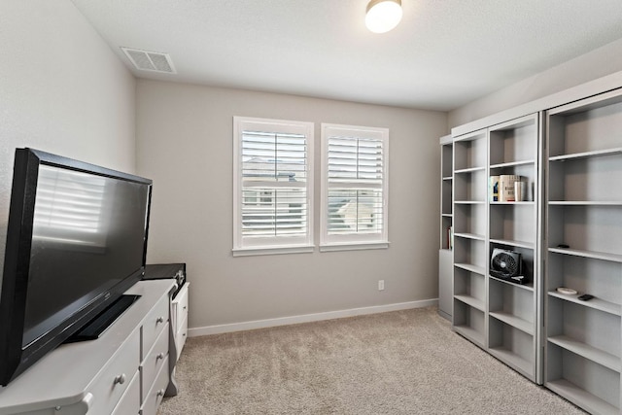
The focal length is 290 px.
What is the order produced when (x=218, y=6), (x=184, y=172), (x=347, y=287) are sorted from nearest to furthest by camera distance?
(x=218, y=6), (x=184, y=172), (x=347, y=287)

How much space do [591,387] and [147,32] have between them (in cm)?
407

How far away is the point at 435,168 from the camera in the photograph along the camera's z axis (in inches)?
151

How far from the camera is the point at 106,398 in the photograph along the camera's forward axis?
3.68 ft

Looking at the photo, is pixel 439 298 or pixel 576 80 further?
pixel 439 298

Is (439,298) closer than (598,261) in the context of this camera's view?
No

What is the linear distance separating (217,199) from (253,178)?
0.44 m

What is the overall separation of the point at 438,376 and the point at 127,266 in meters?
2.42

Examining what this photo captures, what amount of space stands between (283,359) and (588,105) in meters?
3.00

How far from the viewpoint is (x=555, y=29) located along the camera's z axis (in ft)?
6.59

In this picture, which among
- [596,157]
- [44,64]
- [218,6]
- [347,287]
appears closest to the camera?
[44,64]

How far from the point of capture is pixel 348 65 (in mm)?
2561

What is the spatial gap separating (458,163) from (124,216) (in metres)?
3.13

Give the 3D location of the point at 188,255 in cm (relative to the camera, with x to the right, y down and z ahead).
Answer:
(-126, 49, 297)

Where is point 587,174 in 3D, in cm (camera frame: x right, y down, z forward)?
(206, -25, 216)

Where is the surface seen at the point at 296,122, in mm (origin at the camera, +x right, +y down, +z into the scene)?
(-158, -947, 3258)

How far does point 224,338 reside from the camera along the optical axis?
293 cm

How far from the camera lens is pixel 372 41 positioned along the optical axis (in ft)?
7.14

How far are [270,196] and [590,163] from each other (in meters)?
2.74

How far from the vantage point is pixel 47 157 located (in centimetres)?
101

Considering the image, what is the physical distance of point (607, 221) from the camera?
6.77 feet

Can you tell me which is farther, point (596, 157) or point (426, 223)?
point (426, 223)

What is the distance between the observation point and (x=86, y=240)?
52.7 inches
